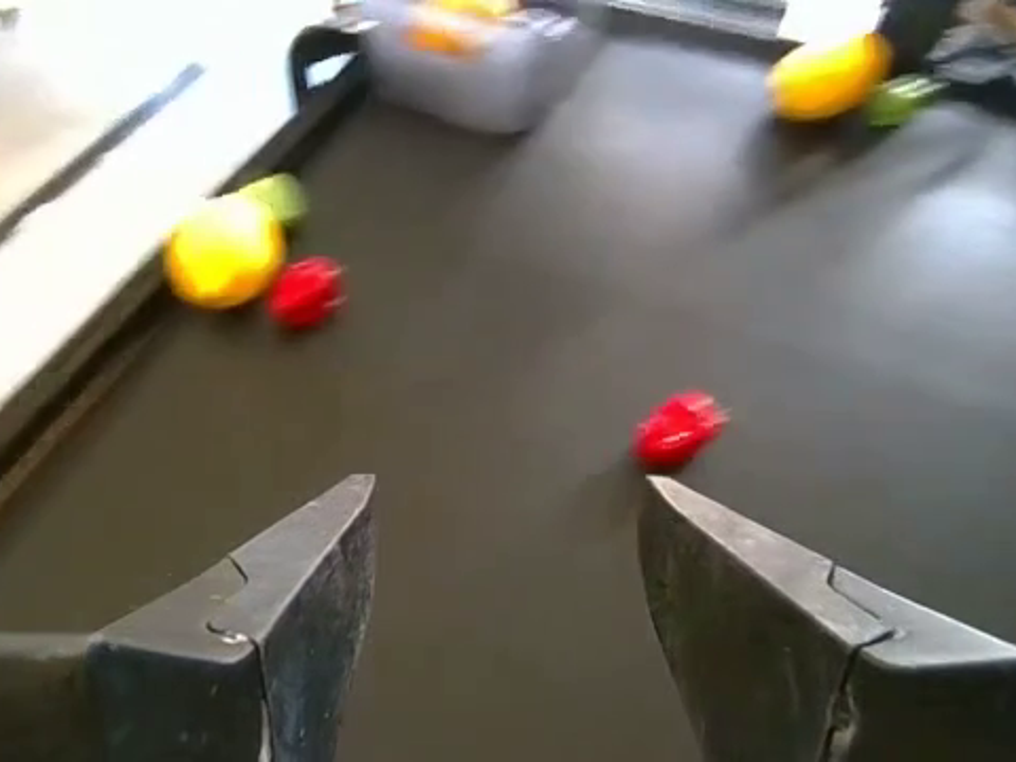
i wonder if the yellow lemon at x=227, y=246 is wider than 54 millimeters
yes
